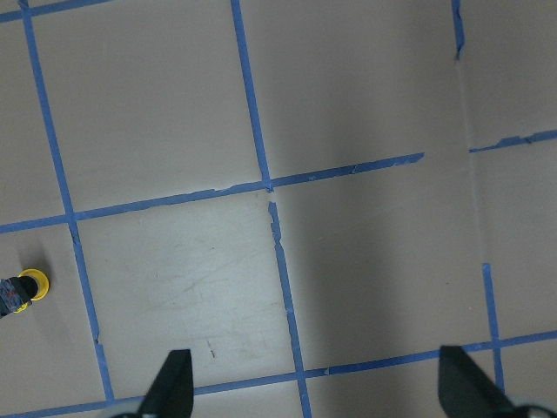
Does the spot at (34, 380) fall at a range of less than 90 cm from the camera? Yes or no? yes
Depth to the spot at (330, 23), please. 45.3 cm from the camera.
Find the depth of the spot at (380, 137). Its depth is about 46.6 cm.
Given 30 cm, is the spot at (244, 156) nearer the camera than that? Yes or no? no
